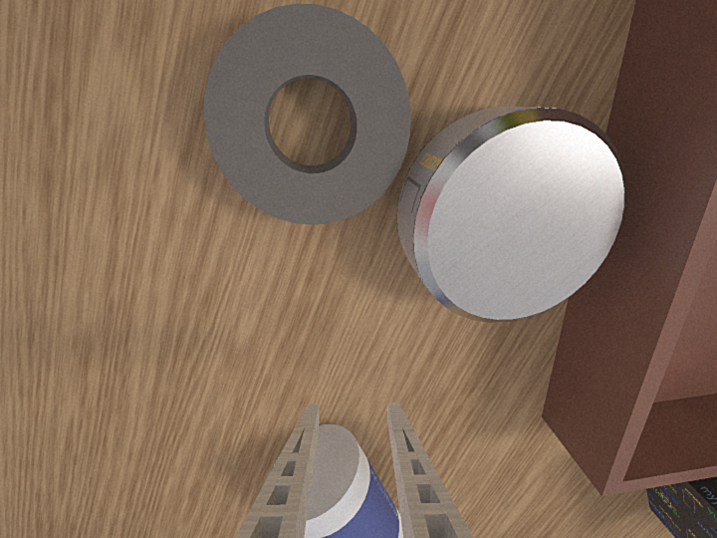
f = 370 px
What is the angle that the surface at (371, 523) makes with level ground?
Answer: 44 degrees
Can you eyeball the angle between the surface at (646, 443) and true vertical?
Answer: 0 degrees
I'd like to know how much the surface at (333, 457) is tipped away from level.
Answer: 90 degrees
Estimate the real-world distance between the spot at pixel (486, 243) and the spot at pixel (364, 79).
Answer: 72 mm
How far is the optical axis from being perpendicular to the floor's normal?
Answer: 64 degrees
